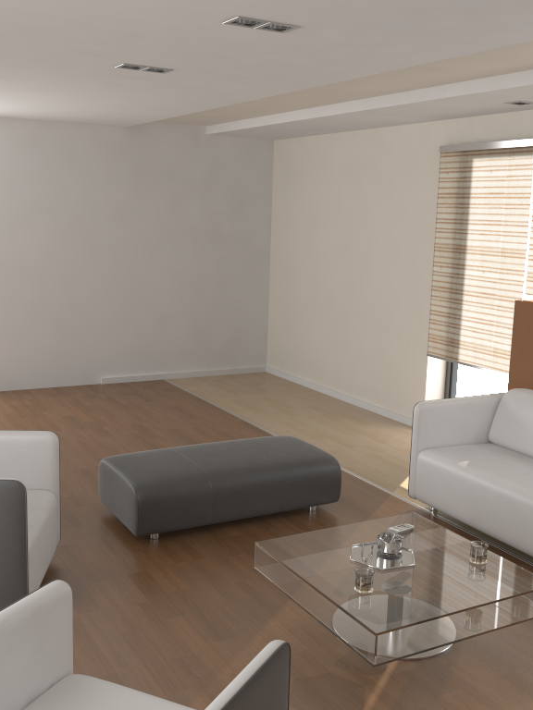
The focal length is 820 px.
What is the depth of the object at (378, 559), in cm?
354.6
